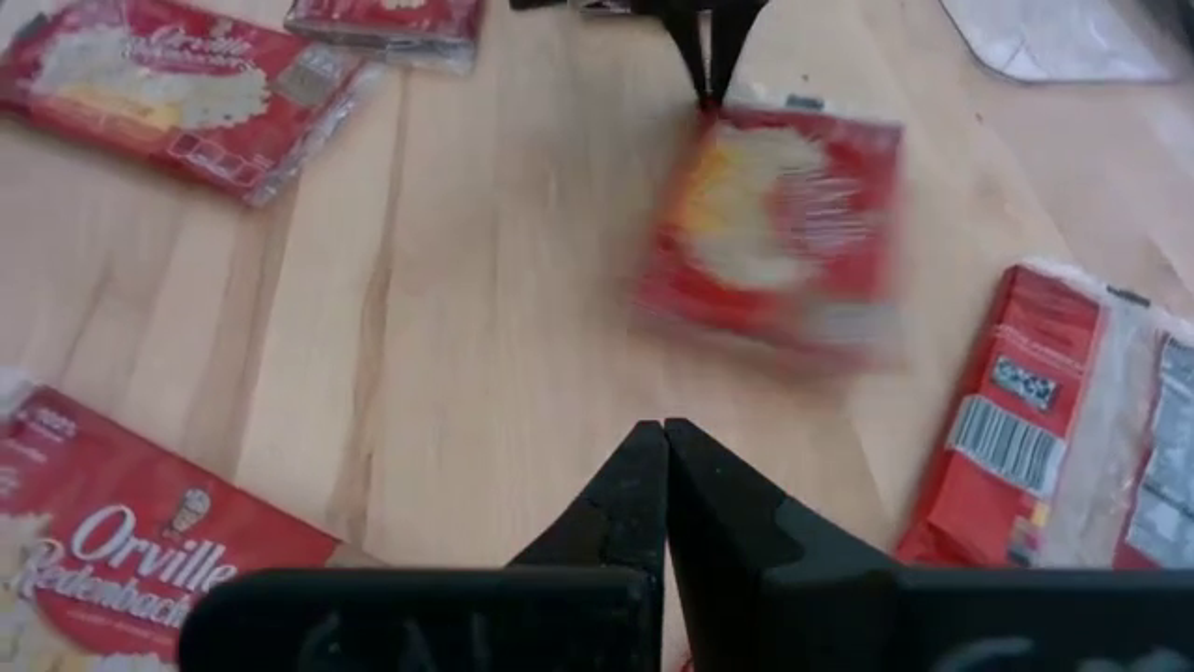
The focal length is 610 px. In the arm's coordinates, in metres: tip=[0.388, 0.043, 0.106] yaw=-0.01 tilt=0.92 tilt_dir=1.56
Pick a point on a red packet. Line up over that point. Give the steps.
Red packet: pixel (403, 30)
Going straight down, the gripper lands at: (627, 569)
Gap right in the image ~ -0.119 m
Gap up in the image ~ 0.273 m
Image right, in the arm's axes = (cos(yaw), sin(yaw)) = (cos(-0.01), sin(-0.01)) = (1.000, -0.010)
Image up, in the arm's axes = (-sin(yaw), cos(yaw)) = (0.010, 1.000)
Move = gap right * image right + gap up * image up = -0.119 * (1.000, -0.010) + 0.273 * (0.010, 1.000) = (-0.116, 0.274) m
New position = tip + move = (0.388, 0.043) + (-0.116, 0.274) = (0.272, 0.317) m
Length of the move = sqrt((-0.116)**2 + 0.274**2) = 0.298 m
Already lined up (within 0.02 m)? 0.298 >= 0.02, so no
